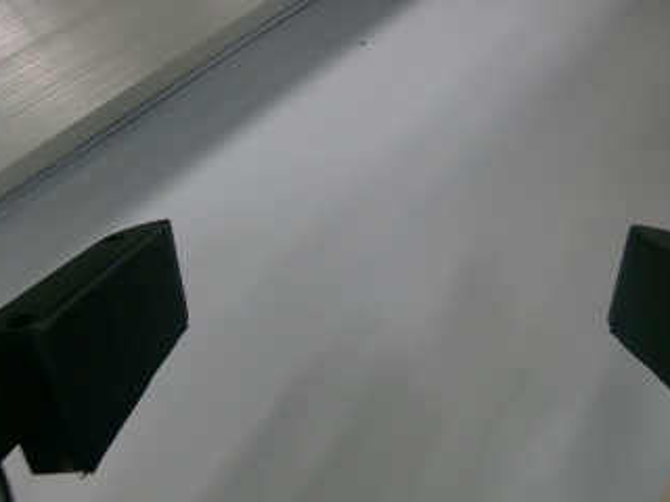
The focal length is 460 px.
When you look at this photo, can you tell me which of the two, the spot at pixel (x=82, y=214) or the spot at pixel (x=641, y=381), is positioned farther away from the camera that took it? spot at pixel (x=82, y=214)
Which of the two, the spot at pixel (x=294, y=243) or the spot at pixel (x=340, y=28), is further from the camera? spot at pixel (x=340, y=28)
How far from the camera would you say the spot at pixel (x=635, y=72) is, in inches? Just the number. 7.9
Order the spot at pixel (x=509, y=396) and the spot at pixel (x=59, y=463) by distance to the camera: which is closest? spot at pixel (x=59, y=463)
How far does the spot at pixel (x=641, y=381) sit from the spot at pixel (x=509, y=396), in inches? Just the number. 1.6
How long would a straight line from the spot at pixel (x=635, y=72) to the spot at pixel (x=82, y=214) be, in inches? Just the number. 9.8
